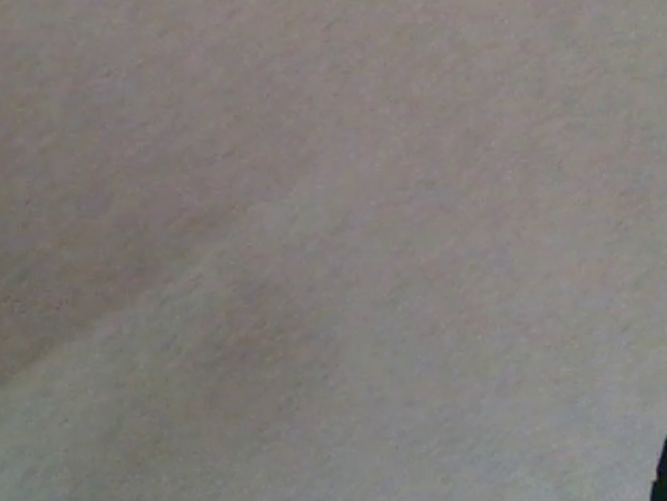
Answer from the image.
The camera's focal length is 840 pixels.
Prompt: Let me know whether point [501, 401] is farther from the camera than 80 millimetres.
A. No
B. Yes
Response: B

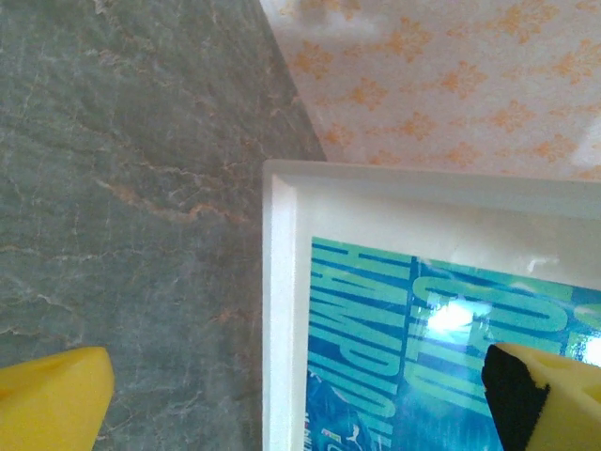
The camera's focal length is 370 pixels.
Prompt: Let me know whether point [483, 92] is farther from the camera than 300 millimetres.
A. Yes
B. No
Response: A

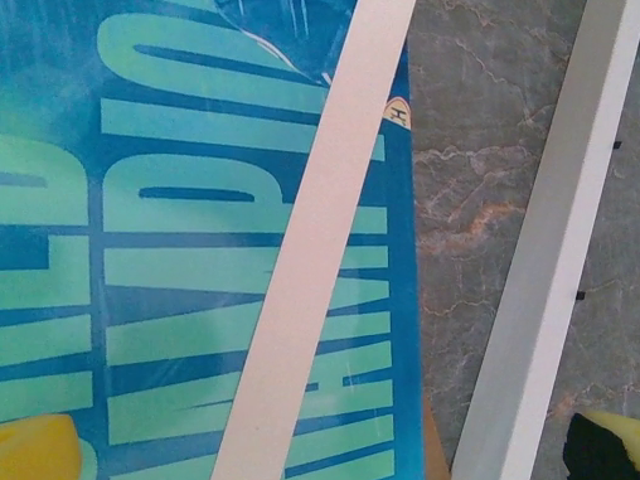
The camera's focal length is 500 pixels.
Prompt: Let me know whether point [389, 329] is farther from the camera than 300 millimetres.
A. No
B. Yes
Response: A

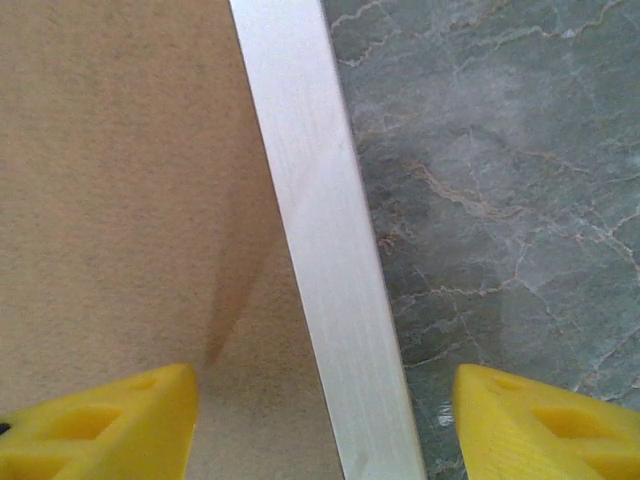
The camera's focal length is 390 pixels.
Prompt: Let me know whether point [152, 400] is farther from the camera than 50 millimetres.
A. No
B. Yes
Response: B

